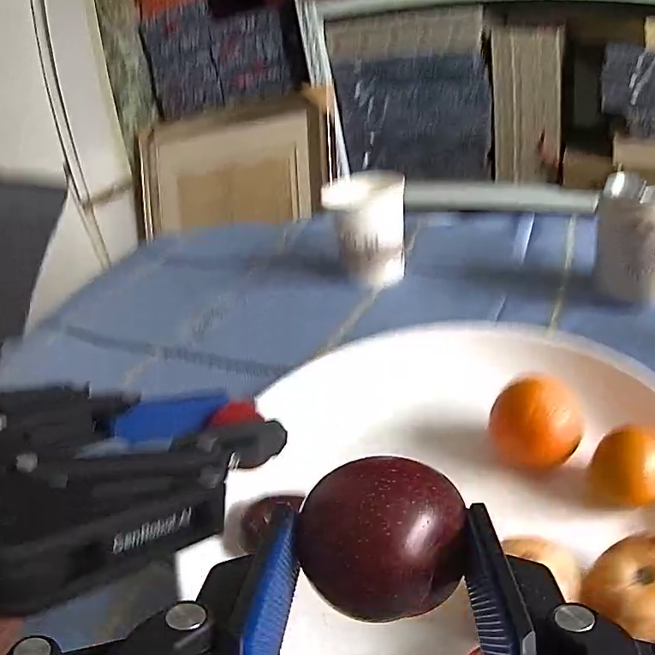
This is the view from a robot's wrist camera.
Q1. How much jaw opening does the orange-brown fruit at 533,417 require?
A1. 4.7 cm

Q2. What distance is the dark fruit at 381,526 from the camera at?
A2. 10.4 cm

